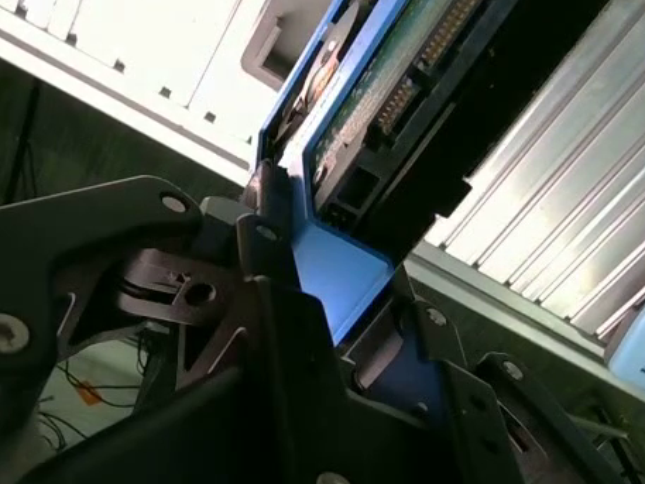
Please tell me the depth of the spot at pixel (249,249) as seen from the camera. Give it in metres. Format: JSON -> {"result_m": 0.107}
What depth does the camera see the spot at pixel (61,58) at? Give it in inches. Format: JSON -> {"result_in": 16.8}
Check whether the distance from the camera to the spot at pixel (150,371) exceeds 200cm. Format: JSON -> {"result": false}
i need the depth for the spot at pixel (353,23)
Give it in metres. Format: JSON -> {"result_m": 0.191}
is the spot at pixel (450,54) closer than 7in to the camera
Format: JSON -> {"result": true}
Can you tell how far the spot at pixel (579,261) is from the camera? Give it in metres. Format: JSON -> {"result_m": 0.539}
